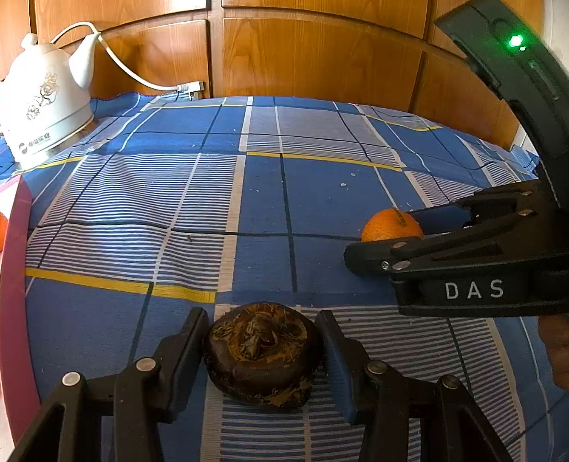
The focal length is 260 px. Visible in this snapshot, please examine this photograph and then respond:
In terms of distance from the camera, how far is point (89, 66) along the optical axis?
0.748ft

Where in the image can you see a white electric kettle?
[44,100]

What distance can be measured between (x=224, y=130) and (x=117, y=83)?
299mm

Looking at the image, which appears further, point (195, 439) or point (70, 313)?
point (70, 313)

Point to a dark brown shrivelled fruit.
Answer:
[263, 355]

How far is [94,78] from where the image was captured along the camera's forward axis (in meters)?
0.334

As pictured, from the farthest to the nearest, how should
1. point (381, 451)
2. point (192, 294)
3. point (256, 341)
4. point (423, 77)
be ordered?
1. point (423, 77)
2. point (192, 294)
3. point (256, 341)
4. point (381, 451)

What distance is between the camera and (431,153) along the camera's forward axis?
31.2cm

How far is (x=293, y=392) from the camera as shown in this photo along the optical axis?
81mm

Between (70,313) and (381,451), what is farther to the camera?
(70,313)

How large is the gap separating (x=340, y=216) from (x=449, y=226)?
0.261 ft

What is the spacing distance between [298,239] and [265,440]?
117 mm

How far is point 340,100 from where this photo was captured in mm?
439

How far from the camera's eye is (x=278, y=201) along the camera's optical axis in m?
0.193

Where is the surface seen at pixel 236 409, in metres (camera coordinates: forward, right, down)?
(0.086, -0.018, 0.072)

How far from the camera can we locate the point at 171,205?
17.7 centimetres

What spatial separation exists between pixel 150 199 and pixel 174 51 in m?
0.341

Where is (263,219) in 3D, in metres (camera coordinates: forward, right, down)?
(0.177, -0.014, -0.008)

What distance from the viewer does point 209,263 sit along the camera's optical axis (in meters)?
0.143
